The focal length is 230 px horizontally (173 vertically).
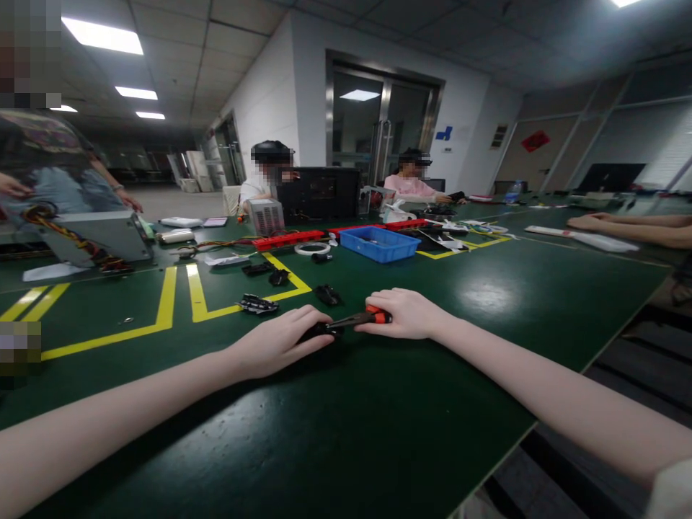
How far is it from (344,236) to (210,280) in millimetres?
373

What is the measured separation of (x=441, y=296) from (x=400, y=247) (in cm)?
87.2

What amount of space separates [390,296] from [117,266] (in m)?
0.583

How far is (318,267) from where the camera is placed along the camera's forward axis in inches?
21.71

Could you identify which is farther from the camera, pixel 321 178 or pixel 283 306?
pixel 321 178

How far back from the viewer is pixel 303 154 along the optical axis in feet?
9.227

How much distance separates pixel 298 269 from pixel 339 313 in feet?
0.690

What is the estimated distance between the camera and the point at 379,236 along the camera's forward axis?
0.719 meters

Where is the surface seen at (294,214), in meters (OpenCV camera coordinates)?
(-0.229, -0.266, 1.015)

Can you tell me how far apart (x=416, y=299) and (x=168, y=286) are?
473 mm

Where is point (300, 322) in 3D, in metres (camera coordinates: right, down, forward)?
(-0.057, 0.103, 0.284)

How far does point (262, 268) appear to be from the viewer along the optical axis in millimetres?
522

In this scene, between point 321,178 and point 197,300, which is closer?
point 197,300

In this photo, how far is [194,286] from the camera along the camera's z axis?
1.469 feet

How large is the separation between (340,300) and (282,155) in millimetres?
1125

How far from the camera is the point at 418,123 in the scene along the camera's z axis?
147.51 inches

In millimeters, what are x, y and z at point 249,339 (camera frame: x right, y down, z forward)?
(-110, 122, 258)

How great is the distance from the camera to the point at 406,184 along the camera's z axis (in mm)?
1893

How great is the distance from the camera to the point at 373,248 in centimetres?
58.4

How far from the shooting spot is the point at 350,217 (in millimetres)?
1064
